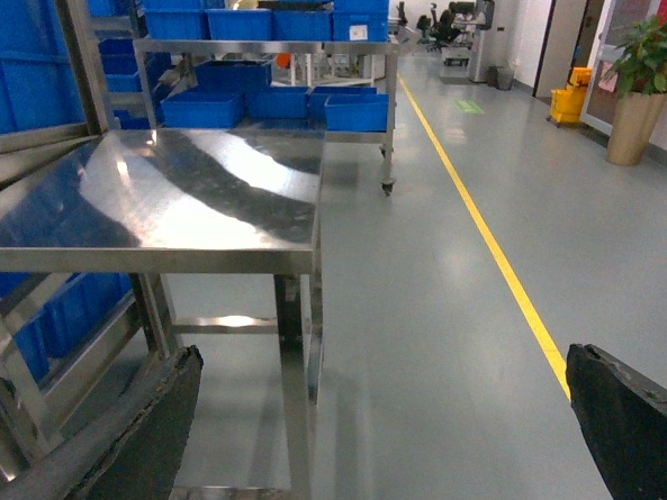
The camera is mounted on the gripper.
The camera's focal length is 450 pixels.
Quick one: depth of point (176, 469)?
8.9 cm
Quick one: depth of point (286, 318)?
65.4 cm
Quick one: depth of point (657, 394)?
8.1 cm
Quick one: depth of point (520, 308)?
182.4 cm
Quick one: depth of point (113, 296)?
139.2 cm
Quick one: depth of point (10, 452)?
78.9 cm
